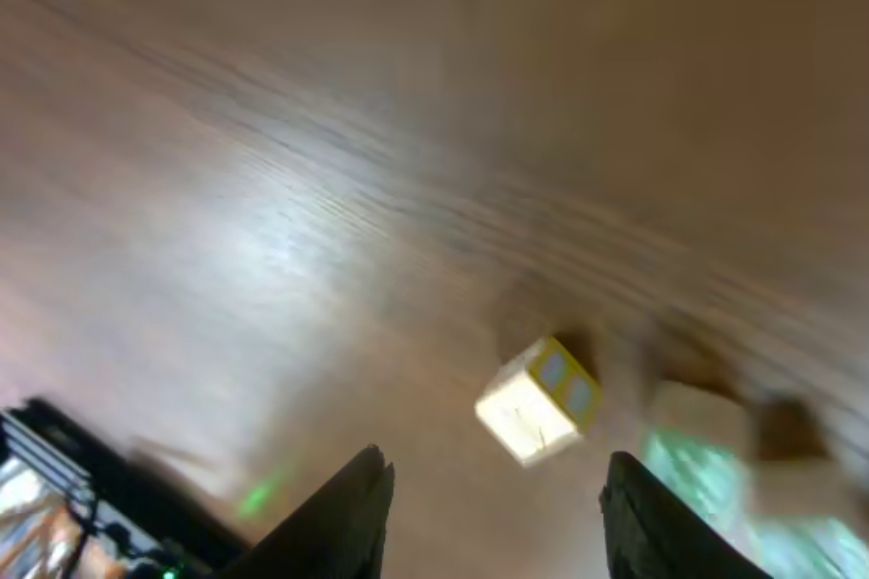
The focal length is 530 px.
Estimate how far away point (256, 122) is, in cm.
22.7
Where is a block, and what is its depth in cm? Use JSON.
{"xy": [536, 405], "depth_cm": 18.9}
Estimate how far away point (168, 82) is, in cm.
23.9
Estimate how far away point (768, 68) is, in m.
0.146
